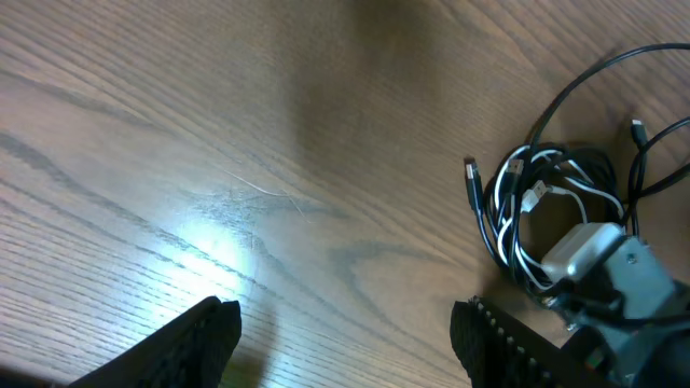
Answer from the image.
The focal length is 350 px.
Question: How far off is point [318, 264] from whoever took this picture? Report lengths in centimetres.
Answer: 28.3

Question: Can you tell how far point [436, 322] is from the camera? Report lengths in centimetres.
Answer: 30.8

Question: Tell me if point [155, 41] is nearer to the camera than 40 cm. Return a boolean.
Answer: true

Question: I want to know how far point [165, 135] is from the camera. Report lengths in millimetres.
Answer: 251

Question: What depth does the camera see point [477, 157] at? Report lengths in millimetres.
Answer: 301

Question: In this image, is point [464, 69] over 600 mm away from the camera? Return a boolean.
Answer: false

